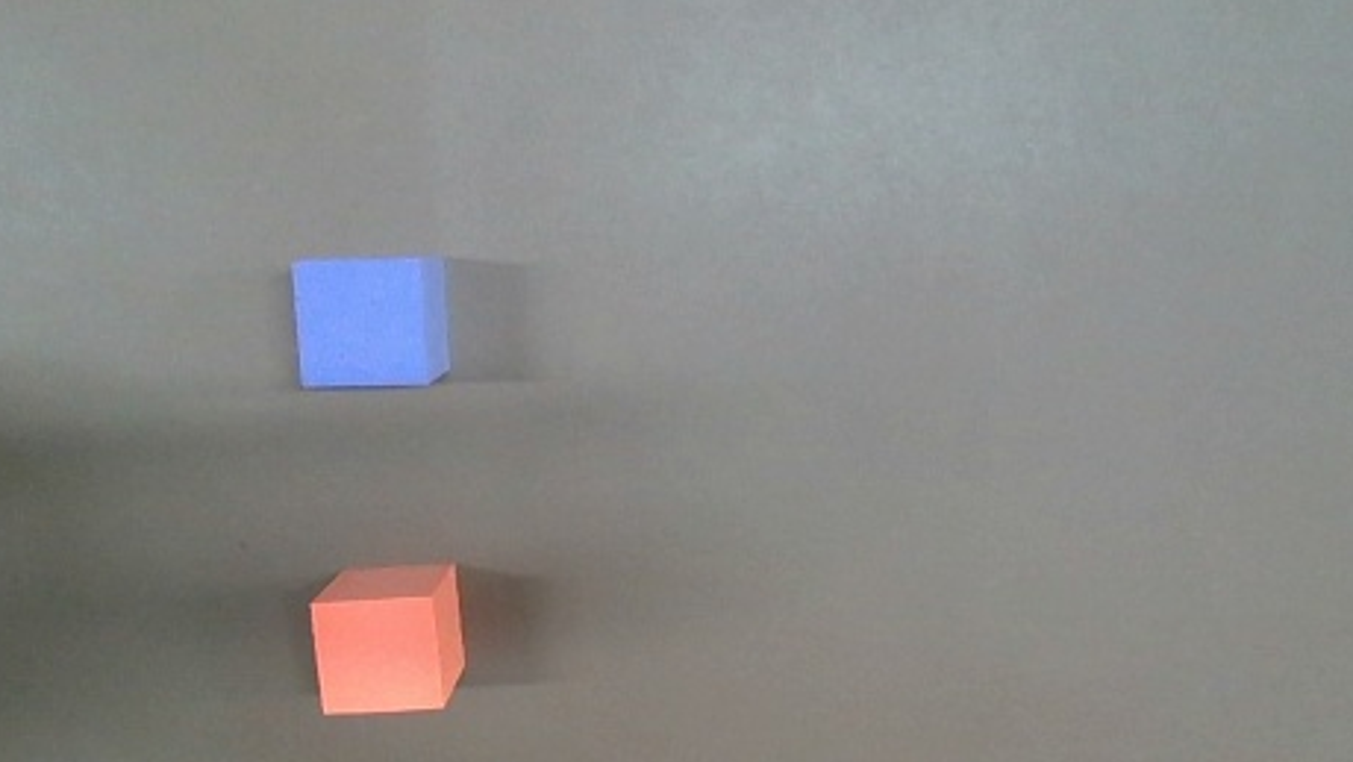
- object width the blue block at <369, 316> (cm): 7
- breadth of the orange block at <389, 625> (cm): 7
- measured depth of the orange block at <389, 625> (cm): 57
